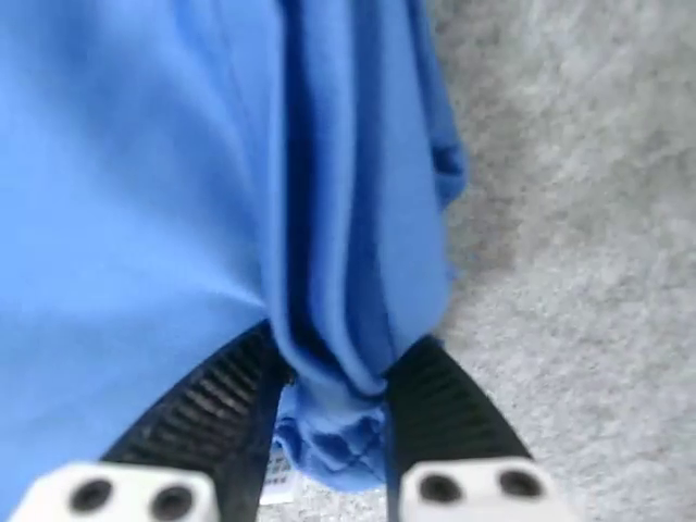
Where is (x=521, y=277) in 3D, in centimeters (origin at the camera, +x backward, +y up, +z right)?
(-11.0, -0.5, 4.0)

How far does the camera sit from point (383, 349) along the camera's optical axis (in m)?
0.112

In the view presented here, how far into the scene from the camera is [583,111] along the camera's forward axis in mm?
88

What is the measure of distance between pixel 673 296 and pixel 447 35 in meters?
0.079

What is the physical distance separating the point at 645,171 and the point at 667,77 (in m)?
0.018

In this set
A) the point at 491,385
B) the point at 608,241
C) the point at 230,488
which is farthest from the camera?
the point at 491,385

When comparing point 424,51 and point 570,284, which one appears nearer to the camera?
point 424,51

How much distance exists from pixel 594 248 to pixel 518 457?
4.8 centimetres

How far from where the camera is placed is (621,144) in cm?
9.2

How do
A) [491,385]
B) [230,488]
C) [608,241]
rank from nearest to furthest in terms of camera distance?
[230,488], [608,241], [491,385]

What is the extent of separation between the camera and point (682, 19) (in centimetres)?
7.9

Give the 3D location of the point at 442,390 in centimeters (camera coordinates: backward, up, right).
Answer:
(-10.0, -2.7, 2.0)

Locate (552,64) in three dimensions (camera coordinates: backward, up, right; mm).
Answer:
(-84, 32, 36)

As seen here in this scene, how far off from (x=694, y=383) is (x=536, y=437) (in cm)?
4.3

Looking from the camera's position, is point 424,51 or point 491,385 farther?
point 491,385

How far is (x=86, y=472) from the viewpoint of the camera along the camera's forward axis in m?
0.075

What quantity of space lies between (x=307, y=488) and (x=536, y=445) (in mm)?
72

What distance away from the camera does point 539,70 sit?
8.4 centimetres

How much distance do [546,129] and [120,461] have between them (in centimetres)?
9.3

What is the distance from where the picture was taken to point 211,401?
3.76 inches

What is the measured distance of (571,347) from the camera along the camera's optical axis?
12.2 centimetres

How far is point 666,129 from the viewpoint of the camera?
9.0 cm
